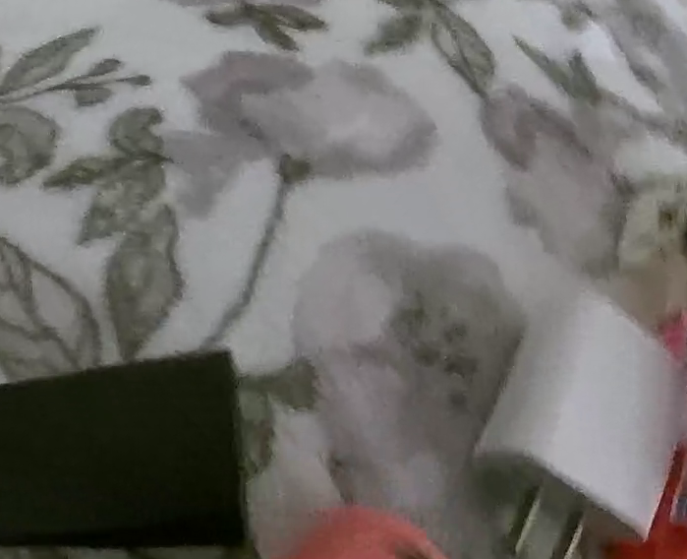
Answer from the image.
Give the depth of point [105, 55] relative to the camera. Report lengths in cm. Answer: The camera is 16.5cm from point [105, 55].
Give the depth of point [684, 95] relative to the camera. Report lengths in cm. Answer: The camera is 21.2cm from point [684, 95].
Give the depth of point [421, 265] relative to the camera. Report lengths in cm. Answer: The camera is 15.1cm from point [421, 265].
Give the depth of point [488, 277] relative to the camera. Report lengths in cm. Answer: The camera is 15.4cm from point [488, 277].
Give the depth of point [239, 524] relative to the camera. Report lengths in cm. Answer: The camera is 8.1cm from point [239, 524].
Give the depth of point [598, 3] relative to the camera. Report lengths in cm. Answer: The camera is 22.6cm from point [598, 3].
